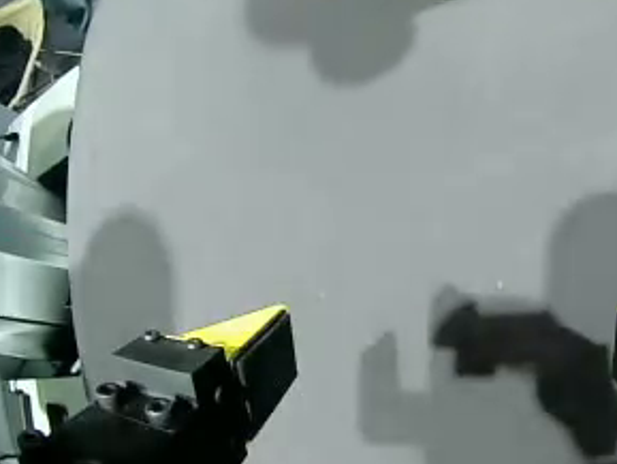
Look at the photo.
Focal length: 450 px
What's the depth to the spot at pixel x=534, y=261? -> 207 mm.
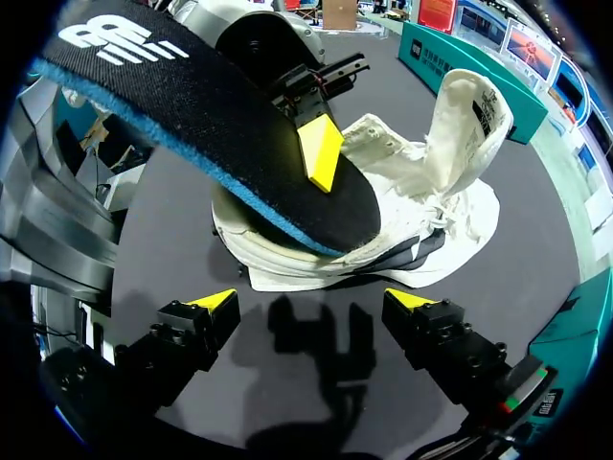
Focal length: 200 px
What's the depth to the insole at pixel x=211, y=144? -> 62 mm.
